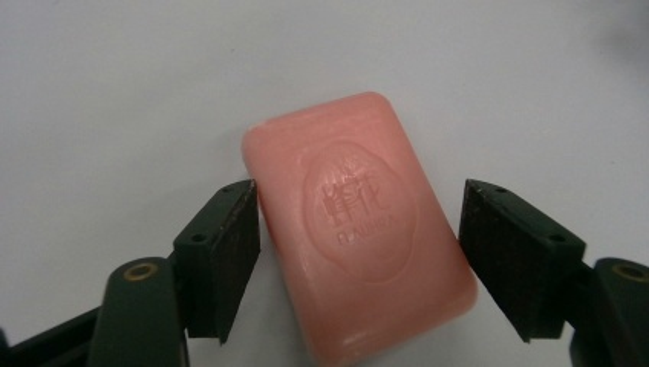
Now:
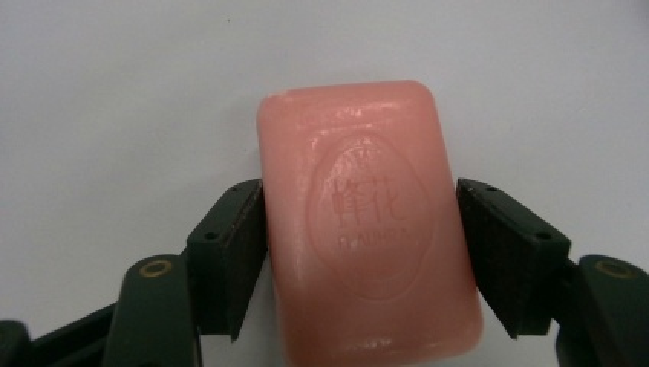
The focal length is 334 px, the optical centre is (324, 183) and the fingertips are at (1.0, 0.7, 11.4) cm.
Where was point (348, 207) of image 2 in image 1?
[339, 207]
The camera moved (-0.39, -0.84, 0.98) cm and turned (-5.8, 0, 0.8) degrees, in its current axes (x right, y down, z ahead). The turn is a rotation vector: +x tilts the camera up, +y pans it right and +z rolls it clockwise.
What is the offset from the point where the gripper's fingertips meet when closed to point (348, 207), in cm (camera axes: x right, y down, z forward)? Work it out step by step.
Same point in image 1: (339, 207)
Lens distortion: small
Corrected for the turn = (339, 207) rotated by (5.8, 0, -0.8) degrees = (339, 173)
Disparity in y = 173 - 207 = -34 px
Pixels from centre = 173 - 183 = -10 px
Depth = (focal length * move down - pixels from centre * move ahead) / disparity = (334 * (-0.84) - (-10) * 0.98) / (-34) = (-280.56 - (-9.8)) / (-34) = -270.76 / (-34) = 8.0 cm
Right of the camera = (x - centre x) * depth / focal length = (348 - 324) * 8.0 / 334 = 0.6 cm
Down from the camera = (y - centre y) * depth / focal length = (207 - 183) * 8.0 / 334 = 0.6 cm
From the fingertips = (right, down, depth) - fingertips = (0.6, 0.6, 8.0) - (1.0, 0.7, 11.4) = (-0.4, -0.1, -3.4) cm
Between the fingers? maybe
